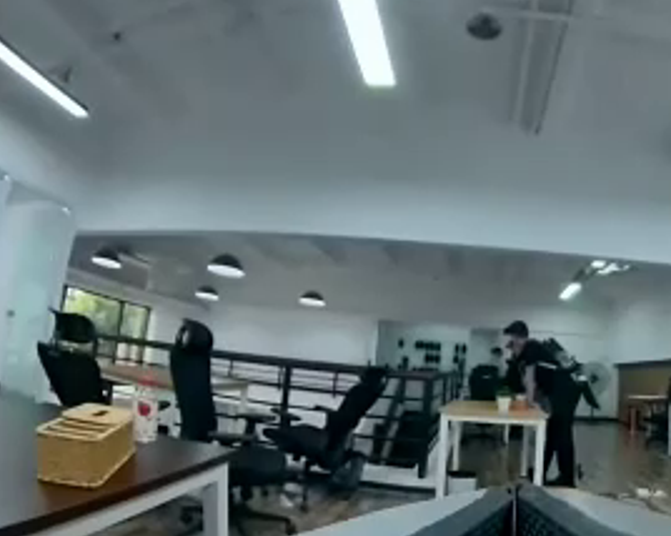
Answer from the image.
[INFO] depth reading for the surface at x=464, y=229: 3.17 m
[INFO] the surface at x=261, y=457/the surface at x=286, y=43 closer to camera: the surface at x=261, y=457
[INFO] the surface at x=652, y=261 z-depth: 2.49 m
